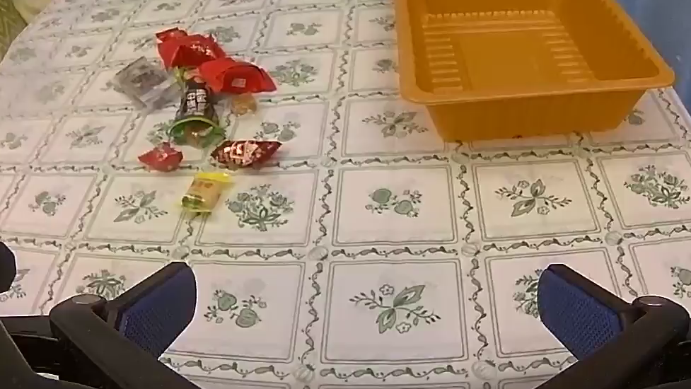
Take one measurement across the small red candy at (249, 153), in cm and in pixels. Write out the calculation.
Actual span ≈ 5.0 cm
Opposite edges: (212, 153), (274, 153)
Apparent span = 274 - 212 = 62 px
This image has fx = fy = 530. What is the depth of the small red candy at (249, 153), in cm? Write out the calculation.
Distance = focal length × actual span / apparent span = 530 × 5.0 / 62 = 42.7 cm
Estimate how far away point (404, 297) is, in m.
0.313
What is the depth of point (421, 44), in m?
0.484
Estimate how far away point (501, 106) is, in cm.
37.1
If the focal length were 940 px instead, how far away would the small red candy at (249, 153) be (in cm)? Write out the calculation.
Distance = focal length × actual span / apparent span = 940 × 5.0 / 62 = 75.8 cm
